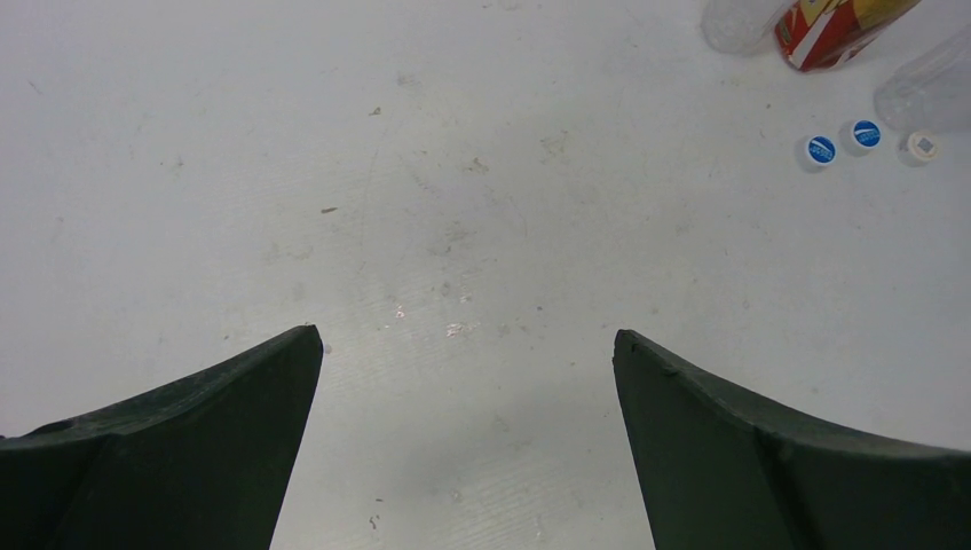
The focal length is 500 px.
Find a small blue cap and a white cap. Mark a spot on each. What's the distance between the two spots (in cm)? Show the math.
Small blue cap: at (820, 148), depth ≈ 42.2 cm
White cap: at (918, 149), depth ≈ 43.9 cm
Gap across the image ≈ 10.0 cm
Depth gap = 43.9 - 42.2 = 1.7 cm
Straight-line distance = √(gap across the image² + depth gap²) = √(10.0² + 1.7²) = 10.1 cm
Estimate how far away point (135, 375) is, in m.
0.362
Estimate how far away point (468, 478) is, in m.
0.368
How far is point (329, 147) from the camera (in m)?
0.405
